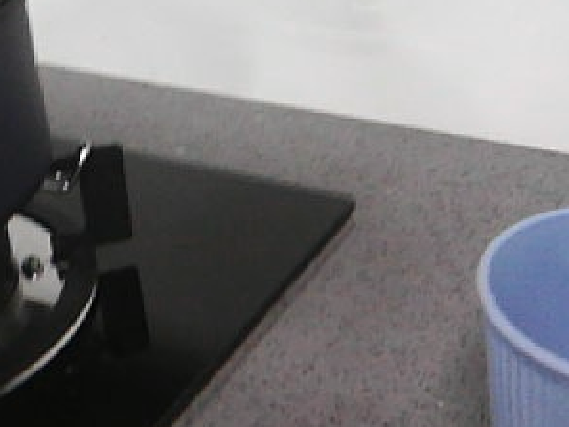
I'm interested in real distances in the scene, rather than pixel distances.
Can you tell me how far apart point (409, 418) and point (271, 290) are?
96mm

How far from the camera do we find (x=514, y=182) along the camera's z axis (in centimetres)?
50.7

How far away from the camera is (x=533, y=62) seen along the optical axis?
1.700ft

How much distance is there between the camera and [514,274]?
0.26 meters

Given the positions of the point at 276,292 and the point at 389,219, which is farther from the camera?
the point at 389,219

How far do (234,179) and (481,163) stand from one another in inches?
5.54

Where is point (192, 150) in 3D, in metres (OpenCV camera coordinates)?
(-0.055, -0.038, 0.564)

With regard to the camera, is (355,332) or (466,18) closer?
(355,332)

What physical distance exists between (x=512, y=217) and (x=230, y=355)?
6.78 inches

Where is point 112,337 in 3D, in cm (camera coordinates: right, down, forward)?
(-7.3, 5.3, 40.4)

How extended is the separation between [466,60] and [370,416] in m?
0.25

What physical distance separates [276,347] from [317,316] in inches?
1.06

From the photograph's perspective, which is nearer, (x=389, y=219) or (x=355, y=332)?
(x=355, y=332)

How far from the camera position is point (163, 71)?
0.64 m

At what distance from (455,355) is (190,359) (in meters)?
0.11

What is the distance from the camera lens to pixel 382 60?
0.56m

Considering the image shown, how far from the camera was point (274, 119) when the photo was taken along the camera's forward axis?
1.952 feet

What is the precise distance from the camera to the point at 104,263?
0.46m

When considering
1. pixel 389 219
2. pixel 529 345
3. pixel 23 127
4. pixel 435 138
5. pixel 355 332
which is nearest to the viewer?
pixel 529 345

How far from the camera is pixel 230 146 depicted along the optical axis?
1.858 feet

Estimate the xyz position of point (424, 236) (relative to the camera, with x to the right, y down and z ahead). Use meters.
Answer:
(0.071, 0.012, 0.470)

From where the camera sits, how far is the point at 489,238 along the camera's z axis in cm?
46.4

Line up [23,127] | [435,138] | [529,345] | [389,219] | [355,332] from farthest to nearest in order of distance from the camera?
[435,138], [389,219], [355,332], [23,127], [529,345]
